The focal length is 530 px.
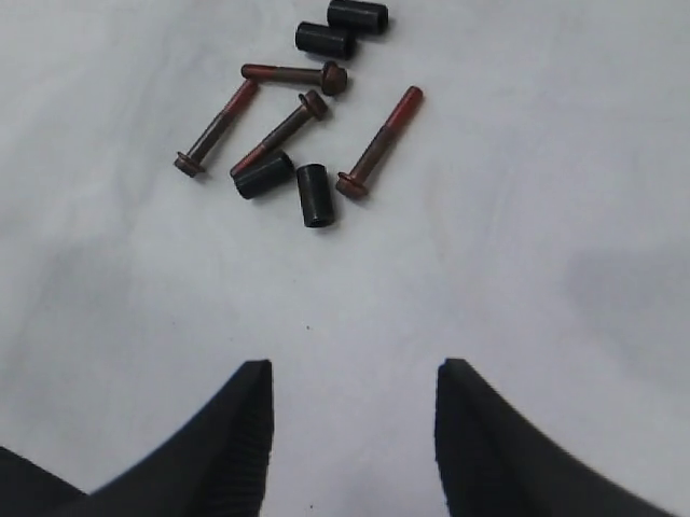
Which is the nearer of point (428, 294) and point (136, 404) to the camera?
point (428, 294)

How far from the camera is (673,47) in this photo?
263 mm

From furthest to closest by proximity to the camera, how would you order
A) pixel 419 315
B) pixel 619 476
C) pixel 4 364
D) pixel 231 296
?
pixel 4 364 → pixel 231 296 → pixel 419 315 → pixel 619 476

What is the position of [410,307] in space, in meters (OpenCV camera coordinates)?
(0.032, 0.037, 0.282)

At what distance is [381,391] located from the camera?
0.913ft

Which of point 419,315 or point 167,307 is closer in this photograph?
point 419,315

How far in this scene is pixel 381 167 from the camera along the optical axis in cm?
30.3

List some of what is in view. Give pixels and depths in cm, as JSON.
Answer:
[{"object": "bolts", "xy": [377, 143], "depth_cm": 29.9}]

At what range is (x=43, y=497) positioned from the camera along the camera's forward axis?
1.105ft

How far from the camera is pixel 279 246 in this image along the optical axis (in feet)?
1.035

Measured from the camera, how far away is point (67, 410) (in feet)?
1.134

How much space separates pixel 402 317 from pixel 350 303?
0.030 metres

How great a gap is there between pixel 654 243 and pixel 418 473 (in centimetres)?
15.7

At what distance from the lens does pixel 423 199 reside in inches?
11.46

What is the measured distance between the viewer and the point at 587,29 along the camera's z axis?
0.280m

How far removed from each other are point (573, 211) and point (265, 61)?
0.685ft

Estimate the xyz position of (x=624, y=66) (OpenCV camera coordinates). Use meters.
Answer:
(0.138, -0.086, 0.269)
